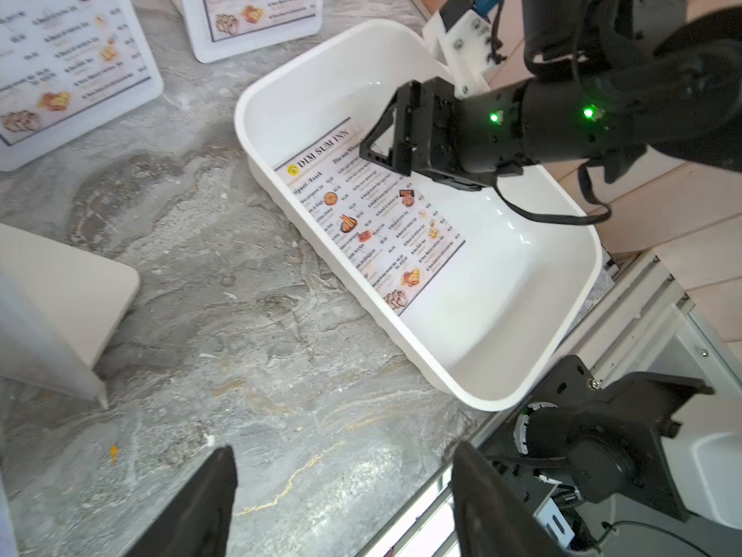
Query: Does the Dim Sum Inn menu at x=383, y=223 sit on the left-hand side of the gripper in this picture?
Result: nope
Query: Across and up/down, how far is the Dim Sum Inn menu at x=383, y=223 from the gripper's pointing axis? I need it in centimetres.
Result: You'd move 4.6 cm to the right and 4.7 cm down.
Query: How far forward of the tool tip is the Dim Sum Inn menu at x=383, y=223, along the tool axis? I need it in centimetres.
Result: Approximately 29.6 cm.
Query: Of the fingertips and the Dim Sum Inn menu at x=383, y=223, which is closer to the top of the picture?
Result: The Dim Sum Inn menu at x=383, y=223 is closer to the top edge than the fingertips.
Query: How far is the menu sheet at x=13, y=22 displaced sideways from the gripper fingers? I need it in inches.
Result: 9.5 in to the left, more or less.
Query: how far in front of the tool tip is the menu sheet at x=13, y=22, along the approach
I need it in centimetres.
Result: 23.7 cm.
